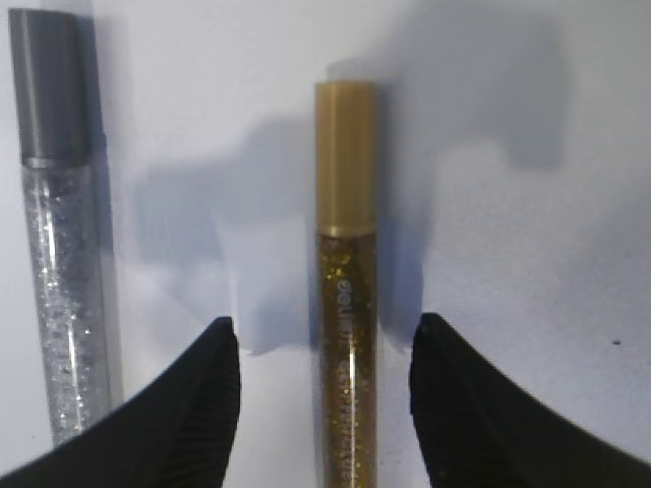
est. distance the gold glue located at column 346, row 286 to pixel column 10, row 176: 8.6 cm
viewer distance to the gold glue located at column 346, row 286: 11.1 cm
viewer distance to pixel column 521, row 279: 12.0 cm
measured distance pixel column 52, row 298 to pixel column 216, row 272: 3.8 cm
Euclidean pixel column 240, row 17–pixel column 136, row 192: 4.8 cm
